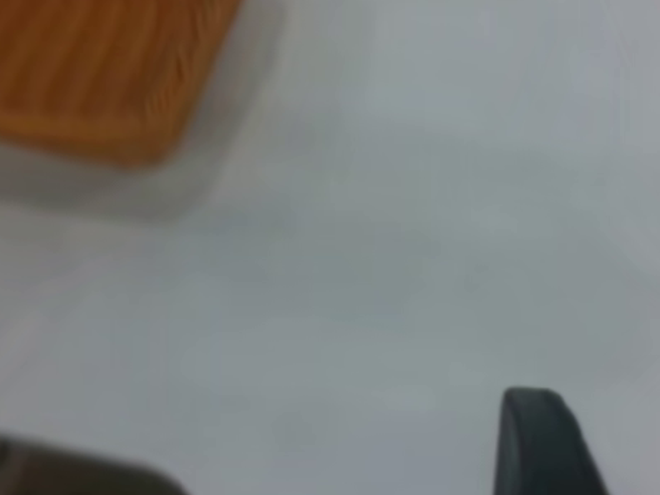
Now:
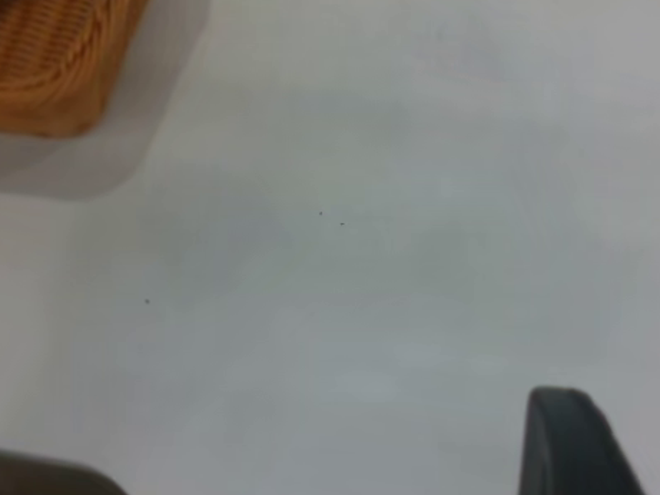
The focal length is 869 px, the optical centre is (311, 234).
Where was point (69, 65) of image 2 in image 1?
[153, 105]
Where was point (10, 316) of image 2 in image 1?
[84, 330]
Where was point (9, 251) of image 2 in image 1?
[86, 270]
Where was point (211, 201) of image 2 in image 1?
[271, 232]
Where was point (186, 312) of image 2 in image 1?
[245, 335]
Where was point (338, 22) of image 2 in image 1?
[397, 70]
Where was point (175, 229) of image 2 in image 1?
[237, 257]
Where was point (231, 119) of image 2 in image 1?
[293, 157]
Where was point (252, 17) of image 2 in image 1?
[317, 63]
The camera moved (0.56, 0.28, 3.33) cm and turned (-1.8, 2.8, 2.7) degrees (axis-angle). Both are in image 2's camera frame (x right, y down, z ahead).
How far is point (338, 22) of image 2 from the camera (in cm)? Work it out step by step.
Same point in image 1: (397, 70)
Lens distortion: small
Without the rotation = (397, 70) rotated by (1.8, -2.8, -2.7) degrees = (346, 39)
Parallax in y = 39 - 22 = 17 px
Pixels from centre = 39 - 234 = -195 px
Depth = (focal length * move down - pixels from centre * move ahead) / parallax = (869 * 0.28 - (-195) * 3.33) / 17 = (243.32 - (-649.35)) / 17 = 892.67 / 17 = 52.5 cm
